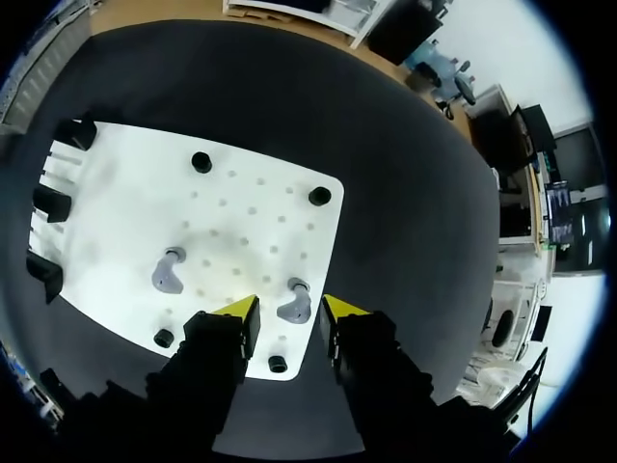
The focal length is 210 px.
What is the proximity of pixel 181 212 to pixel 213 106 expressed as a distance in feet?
0.29

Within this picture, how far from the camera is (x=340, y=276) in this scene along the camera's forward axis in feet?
0.48

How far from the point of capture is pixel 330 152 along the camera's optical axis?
0.15 meters

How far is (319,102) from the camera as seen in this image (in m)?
0.16

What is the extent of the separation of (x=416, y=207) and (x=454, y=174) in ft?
0.36

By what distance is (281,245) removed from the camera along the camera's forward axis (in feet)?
0.44

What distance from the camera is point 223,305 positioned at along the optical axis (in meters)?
0.12

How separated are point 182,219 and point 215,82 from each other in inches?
4.70

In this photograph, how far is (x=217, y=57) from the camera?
134 millimetres

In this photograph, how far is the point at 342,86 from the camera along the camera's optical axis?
0.545 ft

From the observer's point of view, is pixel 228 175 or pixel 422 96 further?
pixel 422 96

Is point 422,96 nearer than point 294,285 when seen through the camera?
No

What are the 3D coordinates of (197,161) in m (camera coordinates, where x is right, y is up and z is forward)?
(-0.061, 0.039, 0.111)

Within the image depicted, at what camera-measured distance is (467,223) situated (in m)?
0.21

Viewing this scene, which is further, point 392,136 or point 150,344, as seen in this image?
point 392,136

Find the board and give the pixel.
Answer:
(242,212)

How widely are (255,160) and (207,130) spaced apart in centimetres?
4.6

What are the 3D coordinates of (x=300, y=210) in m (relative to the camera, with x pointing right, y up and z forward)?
(0.002, 0.009, 0.138)
